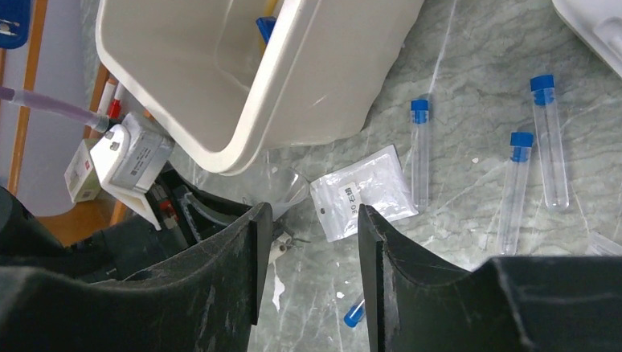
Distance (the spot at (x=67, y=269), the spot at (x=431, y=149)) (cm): 26.6
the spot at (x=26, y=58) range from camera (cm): 38.0
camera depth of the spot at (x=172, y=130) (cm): 22.1
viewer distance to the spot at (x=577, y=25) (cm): 19.2
